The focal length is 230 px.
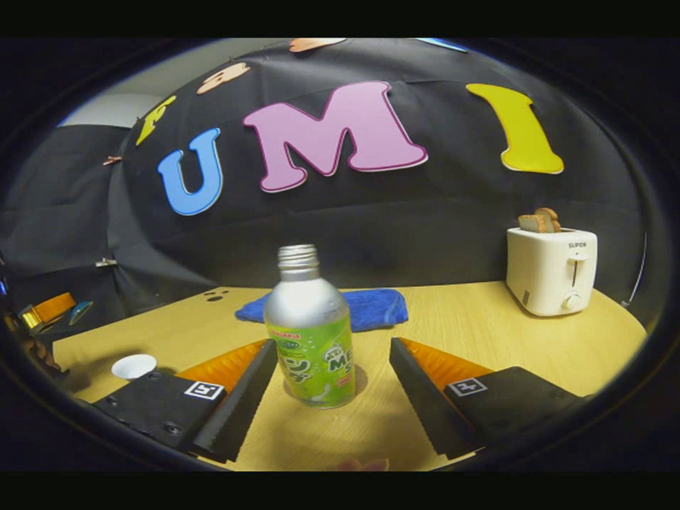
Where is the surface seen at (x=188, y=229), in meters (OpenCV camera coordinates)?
(-0.489, -0.099, 0.608)

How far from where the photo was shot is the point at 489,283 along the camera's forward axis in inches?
17.49

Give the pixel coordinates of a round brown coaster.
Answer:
[360, 380]

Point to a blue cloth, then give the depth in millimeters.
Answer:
(365, 307), 390 millimeters

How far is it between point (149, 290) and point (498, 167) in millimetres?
1087

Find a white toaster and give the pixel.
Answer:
(551, 270)

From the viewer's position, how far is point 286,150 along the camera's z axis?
482 millimetres

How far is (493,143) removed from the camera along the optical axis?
34.8 centimetres

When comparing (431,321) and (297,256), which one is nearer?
(297,256)

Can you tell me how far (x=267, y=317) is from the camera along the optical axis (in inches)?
6.13

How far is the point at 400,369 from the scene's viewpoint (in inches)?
4.76

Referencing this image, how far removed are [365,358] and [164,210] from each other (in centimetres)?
79.6

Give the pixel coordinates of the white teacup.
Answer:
(134, 366)

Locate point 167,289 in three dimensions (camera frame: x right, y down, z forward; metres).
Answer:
(-0.613, 0.135, 0.626)

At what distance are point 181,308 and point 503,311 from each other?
79.3 centimetres

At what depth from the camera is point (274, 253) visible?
58.9cm

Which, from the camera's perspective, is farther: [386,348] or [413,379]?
[386,348]

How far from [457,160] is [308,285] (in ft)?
1.43

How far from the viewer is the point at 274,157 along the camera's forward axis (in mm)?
493

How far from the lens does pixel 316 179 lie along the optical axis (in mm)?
490

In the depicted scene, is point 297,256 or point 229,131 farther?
point 229,131
